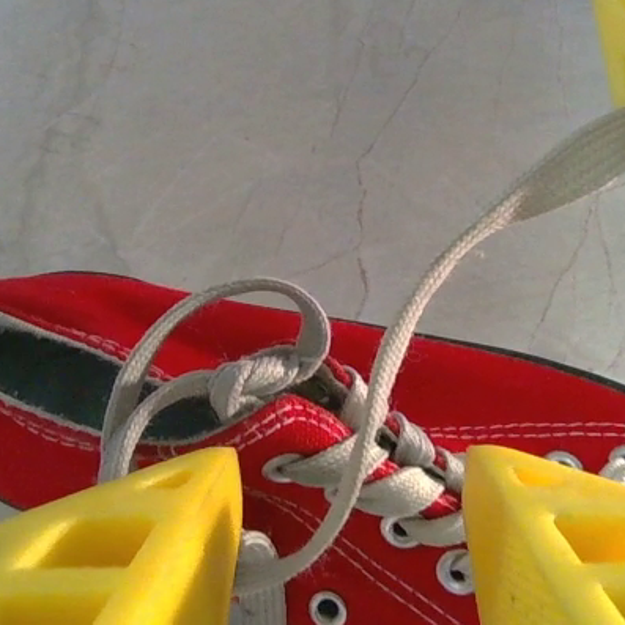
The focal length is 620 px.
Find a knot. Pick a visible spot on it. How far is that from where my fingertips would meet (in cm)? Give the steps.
Where the fingertips would meet: at (352, 483), depth ~ 9.3 cm
Knot: at (241, 384), depth ~ 11.5 cm
Ahead = object depth - fingertip depth = 11.5 - 9.3 = 2.2 cm
Right of the fingertips ~ -2.0 cm
Down from the fingertips ~ -1.0 cm
Distance = sqrt(ahead**2 + right**2 + down**2) = sqrt(2.2**2 + (-2.0)**2 + (-1.0)**2) = 3.1 cm
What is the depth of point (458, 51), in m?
0.254
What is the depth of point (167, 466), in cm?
8.3
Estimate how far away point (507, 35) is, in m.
0.257
